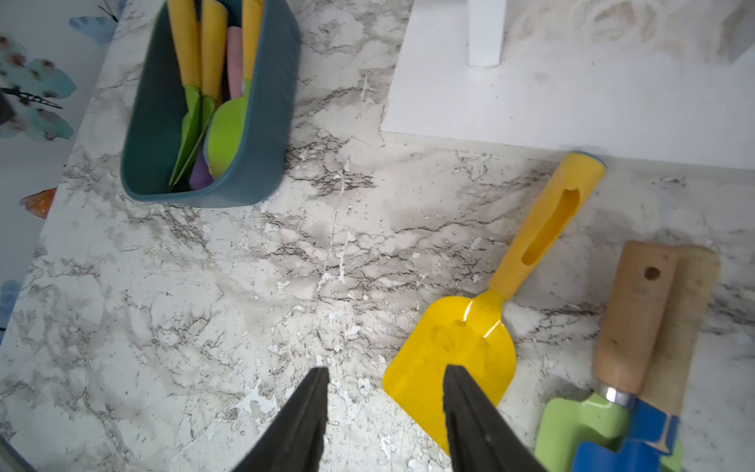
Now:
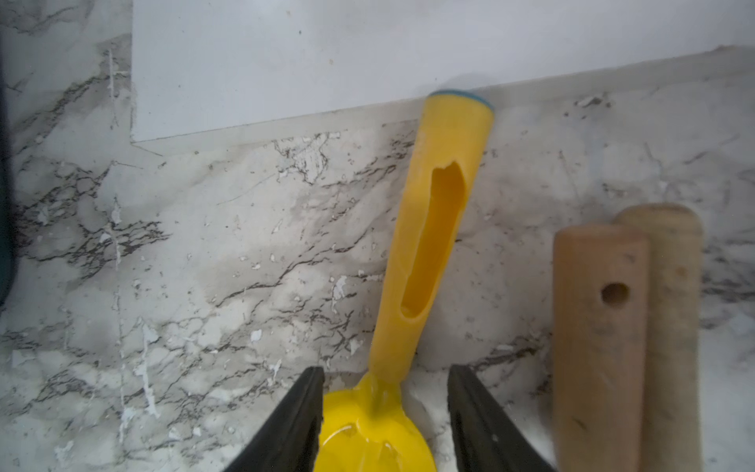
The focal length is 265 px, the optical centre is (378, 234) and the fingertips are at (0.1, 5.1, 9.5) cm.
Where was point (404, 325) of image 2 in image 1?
[520, 268]
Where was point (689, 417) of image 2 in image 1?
[683, 362]
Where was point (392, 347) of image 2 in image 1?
[509, 277]
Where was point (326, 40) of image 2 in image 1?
[511, 106]
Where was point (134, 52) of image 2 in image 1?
[392, 83]
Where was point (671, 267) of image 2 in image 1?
[693, 278]
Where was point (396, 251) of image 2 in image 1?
[528, 226]
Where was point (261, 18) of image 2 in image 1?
[474, 84]
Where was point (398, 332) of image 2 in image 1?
[515, 271]
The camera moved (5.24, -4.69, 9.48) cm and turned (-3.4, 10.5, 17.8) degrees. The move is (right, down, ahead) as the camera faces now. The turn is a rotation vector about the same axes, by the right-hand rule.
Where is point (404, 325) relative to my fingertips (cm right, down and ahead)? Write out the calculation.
Match in image 1: (520, 268)
Lens distortion: small
Corrected for the turn = (520, 268) rotated by (3.4, -10.5, -17.8) degrees = (464, 216)
Parallax in y = 216 - 325 = -109 px
Pixels from centre = 216 - 234 = -18 px
Depth = (focal length · move down - pixels from centre · move ahead) / parallax = (265 · (-4.69) - (-18) · 9.48) / (-109) = (-1242.85 - (-170.64)) / (-109) = -1072.21 / (-109) = 9.8 cm
Right of the camera ≈ 1.0 cm
Down from the camera ≈ 3.1 cm
Offset = (right, down, depth) - fingertips = (1.0, 3.1, 9.8) - (0.1, 5.1, 9.5) = (0.9, -2.0, 0.3) cm
Between the fingers? maybe
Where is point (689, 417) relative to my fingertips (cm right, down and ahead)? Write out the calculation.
Match in image 1: (683, 362)
Lens distortion: small
Corrected for the turn = (683, 362) rotated by (3.4, -10.5, -17.8) degrees = (602, 250)
Parallax in y = 250 - 417 = -167 px
Pixels from centre = 250 - 234 = 16 px
Depth = (focal length · move down - pixels from centre · move ahead) / parallax = (265 · (-4.69) - 16 · 9.48) / (-167) = (-1242.85 - 151.68) / (-167) = -1394.53 / (-167) = 8.4 cm
Right of the camera ≈ 9.9 cm
Down from the camera ≈ 5.5 cm
Offset = (right, down, depth) - fingertips = (9.9, 5.5, 8.4) - (0.1, 5.1, 9.5) = (9.8, 0.4, -1.1) cm
Between the fingers? no
